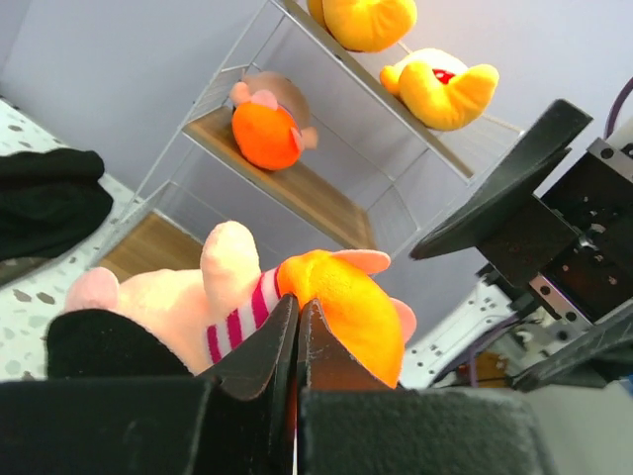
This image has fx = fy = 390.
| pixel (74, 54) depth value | 65.4 cm |
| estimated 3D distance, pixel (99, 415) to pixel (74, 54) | 81.6 cm |
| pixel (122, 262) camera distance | 54.1 cm |
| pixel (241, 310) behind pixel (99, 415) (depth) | 12.6 cm |
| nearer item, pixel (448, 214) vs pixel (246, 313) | pixel (246, 313) |
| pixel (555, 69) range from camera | 61.8 cm |
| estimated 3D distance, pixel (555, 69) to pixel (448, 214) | 28.6 cm |
